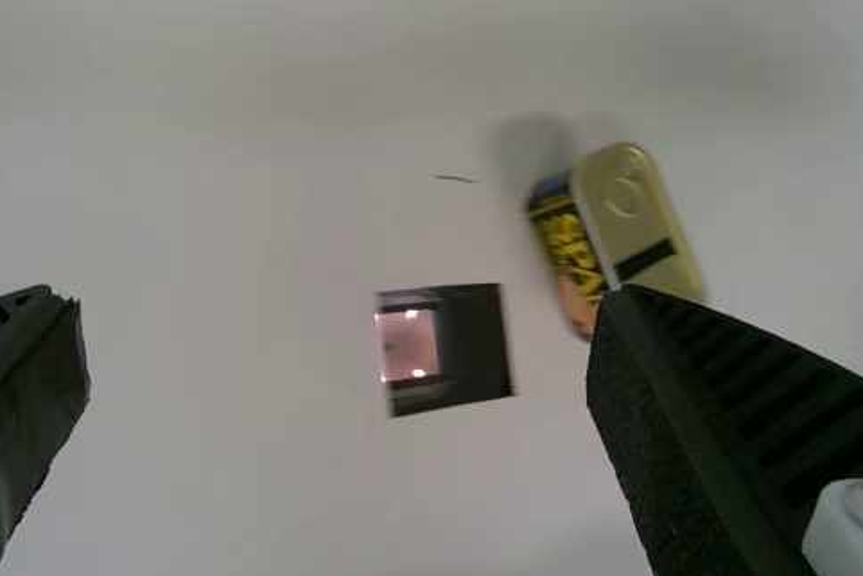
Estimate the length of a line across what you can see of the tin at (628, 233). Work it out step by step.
Actual size ≈ 6.6 cm
Edges: (550, 262), (675, 216)
Size in pixels = sqrt((675 - 550)^2 + (262 - 216)^2) = 133 px
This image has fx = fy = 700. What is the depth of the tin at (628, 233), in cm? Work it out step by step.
Distance = focal length * actual size / size in pixels = 700 * 6.6 / 133 = 34.7 cm
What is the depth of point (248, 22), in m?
0.343
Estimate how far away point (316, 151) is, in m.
0.345
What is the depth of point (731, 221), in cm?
44.2
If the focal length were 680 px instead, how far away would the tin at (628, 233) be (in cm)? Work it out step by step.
Distance = focal length * actual size / size in pixels = 680 * 6.6 / 133 = 33.7 cm
